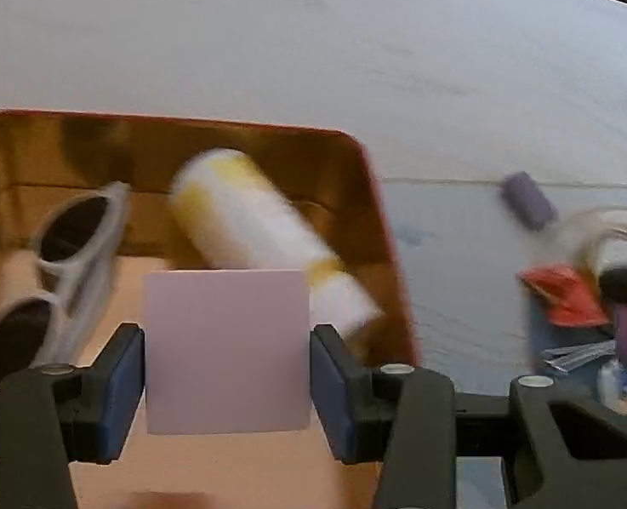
1. Of the point at (322,25) and the point at (110,42), which one is farther from the camera?
The point at (322,25)
2. From the camera's point of view, which is nearer: the point at (2,373) or the point at (446,248)?
The point at (2,373)
3. How far back from the lens is the point at (602,165)?
About 44.3cm
4. How far away from the viewer does the point at (42,497) sit?
About 6.4cm
5. Please report the distance between the lens and the point at (337,65).
About 43.4cm
6. What's the as-the-crow-flies distance from the point at (42,497) to the point at (337,65)?
About 40.6cm
